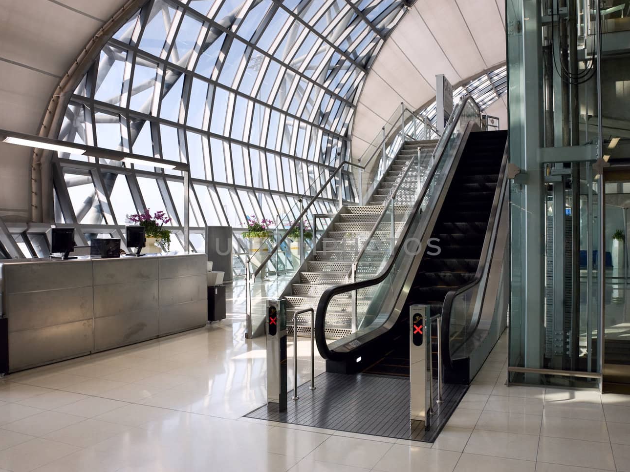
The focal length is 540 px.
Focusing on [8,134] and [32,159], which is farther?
[32,159]

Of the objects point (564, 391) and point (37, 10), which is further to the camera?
point (37, 10)

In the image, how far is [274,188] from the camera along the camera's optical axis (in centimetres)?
2113

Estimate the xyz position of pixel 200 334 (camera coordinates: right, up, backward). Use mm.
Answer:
(-1946, -1683, -9144)

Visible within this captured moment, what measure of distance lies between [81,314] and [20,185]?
597 cm

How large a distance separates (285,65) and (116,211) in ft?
32.1

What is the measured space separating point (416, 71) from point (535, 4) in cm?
2512

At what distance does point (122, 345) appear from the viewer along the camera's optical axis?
8.10m

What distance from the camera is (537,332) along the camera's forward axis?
591 centimetres

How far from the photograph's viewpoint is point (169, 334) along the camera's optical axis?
9.08 m

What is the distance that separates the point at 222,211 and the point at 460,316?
40.3 ft

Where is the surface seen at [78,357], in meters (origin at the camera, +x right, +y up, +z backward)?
(-3.27, -1.68, -7.47)

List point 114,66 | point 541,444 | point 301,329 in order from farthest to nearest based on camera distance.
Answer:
point 114,66 > point 301,329 > point 541,444

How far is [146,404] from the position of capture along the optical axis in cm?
529

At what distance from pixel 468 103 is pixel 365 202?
14.9 feet

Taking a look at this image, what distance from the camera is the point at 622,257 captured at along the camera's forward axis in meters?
5.74

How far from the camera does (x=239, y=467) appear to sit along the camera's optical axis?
3726mm

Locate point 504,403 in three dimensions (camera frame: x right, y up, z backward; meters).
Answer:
(1.85, -1.64, -5.17)

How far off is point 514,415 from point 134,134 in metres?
13.0

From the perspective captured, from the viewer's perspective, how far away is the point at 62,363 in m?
7.13

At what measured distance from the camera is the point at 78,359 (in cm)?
738

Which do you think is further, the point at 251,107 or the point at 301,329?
the point at 251,107

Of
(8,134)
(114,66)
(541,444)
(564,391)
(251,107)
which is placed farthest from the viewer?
(251,107)
